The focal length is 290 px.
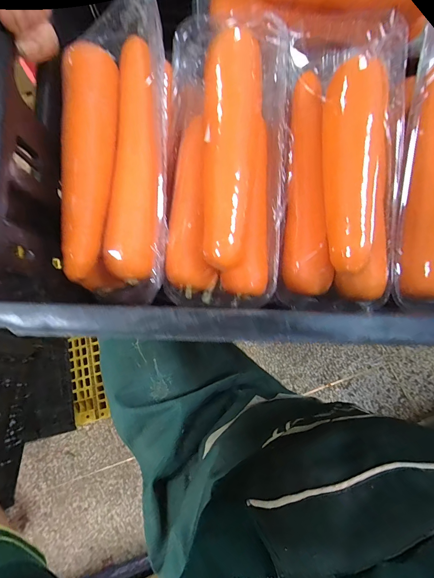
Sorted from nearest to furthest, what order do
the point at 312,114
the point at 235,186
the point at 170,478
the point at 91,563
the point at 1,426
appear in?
the point at 235,186, the point at 312,114, the point at 170,478, the point at 1,426, the point at 91,563

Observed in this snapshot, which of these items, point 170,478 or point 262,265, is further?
point 170,478

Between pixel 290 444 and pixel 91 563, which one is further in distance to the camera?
pixel 91 563

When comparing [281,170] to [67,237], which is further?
[281,170]

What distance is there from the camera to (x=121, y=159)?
0.691 feet

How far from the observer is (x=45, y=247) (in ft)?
0.648

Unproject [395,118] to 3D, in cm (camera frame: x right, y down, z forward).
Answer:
(14.4, -13.7, 23.1)

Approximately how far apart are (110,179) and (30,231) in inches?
2.59

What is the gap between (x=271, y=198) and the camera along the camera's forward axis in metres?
0.237

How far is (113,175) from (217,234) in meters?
0.089

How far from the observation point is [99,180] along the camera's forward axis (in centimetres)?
20.9

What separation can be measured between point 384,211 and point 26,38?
0.267 m

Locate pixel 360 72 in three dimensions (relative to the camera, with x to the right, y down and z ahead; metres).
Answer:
(0.101, -0.153, 0.203)

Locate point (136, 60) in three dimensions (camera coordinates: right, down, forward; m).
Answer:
(-0.059, -0.169, 0.211)

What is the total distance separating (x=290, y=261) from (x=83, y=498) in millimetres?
1474

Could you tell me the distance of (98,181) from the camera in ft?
0.685

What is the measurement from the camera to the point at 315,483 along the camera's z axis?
0.708 feet

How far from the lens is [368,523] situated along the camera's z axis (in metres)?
0.191

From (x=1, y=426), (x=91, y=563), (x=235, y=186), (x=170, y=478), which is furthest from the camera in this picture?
(x=91, y=563)

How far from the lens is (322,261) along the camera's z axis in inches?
8.81

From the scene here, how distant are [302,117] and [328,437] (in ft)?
0.915

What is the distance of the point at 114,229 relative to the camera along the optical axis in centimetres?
21.0

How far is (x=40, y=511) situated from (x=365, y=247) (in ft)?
5.285
